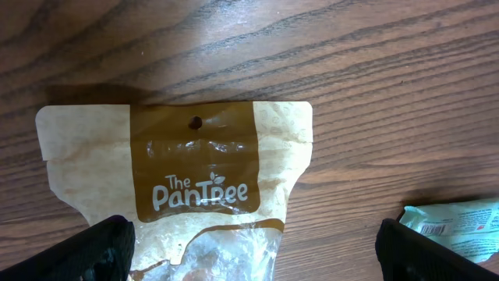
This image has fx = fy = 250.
In a mirror-image copy of the picture, is the barcode farther right than the packet at (192, 168)?
1. yes 2. no
2
From the camera's perspective, should a hand pushing the barcode sideways toward the gripper start on its right or left side?
1. left 2. right
2
If the packet at (192, 168) were picked up and set down right beside the barcode, would it have moved mostly away from the camera or toward the camera?
1. away from the camera 2. toward the camera
1
Is it correct to say that the packet at (192, 168) sits nearer to the camera than the barcode?
1. no 2. yes
2
